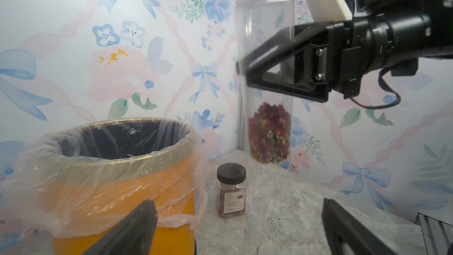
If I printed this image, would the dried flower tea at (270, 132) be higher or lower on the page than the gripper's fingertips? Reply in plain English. In the image, the dried flower tea at (270, 132) appears higher than the gripper's fingertips.
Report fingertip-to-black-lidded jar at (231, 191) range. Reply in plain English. It's 0.412 metres.
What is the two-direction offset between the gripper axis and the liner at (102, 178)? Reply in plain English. It's 0.165 metres left and 0.076 metres down in the gripper's frame.
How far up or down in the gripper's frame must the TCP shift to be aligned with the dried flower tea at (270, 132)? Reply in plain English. Move 0.024 metres down.
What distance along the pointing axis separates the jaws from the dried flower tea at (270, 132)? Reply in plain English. I'd say 0.101 metres.
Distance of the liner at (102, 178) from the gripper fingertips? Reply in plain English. About 0.201 metres from the liner at (102, 178).
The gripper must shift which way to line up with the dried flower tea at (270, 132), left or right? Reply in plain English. right
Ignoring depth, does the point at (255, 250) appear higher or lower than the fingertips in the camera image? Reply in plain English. The point at (255, 250) is lower in the camera image.
